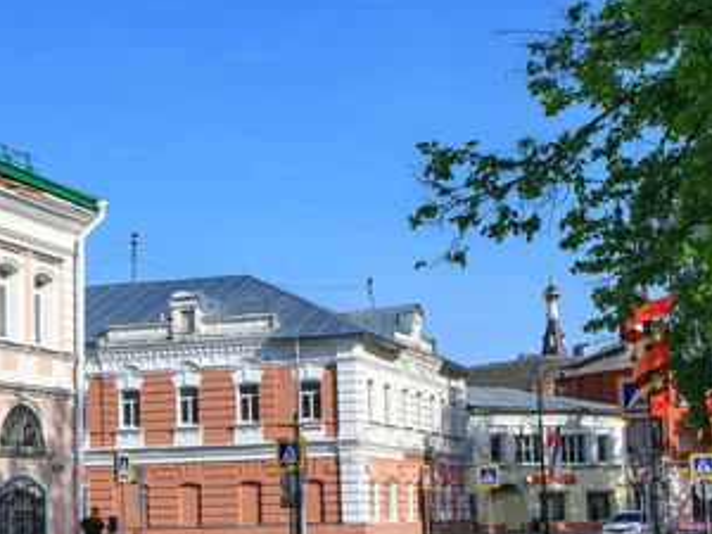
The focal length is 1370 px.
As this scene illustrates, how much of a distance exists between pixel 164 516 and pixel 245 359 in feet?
22.7

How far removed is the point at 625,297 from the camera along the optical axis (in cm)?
1367

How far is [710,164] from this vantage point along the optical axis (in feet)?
42.0

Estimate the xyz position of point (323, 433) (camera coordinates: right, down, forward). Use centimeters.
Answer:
(-123, 636, 5203)

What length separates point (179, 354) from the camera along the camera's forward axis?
5336 centimetres

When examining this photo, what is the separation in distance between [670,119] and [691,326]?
258 inches

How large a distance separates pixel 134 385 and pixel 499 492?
26.6m

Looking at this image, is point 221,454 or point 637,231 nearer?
point 637,231

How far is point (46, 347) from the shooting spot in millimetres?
30819

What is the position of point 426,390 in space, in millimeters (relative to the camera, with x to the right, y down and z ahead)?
(3197, 5660, 62605)

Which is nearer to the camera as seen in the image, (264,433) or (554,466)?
(264,433)

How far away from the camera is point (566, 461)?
76147 mm

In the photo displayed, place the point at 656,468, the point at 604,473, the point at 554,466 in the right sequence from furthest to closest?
the point at 604,473 > the point at 554,466 > the point at 656,468

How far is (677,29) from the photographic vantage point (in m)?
12.0

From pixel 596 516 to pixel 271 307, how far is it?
30.1 meters

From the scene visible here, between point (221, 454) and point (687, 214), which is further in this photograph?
point (221, 454)

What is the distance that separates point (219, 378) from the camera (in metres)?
52.9

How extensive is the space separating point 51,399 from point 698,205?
796 inches

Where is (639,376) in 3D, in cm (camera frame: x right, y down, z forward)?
(431, 167, 2097)

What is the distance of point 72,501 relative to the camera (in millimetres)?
31514

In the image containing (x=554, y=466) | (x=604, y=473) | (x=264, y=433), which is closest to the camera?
(x=264, y=433)

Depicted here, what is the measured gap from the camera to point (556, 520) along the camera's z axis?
246ft

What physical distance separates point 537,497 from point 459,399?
872 cm
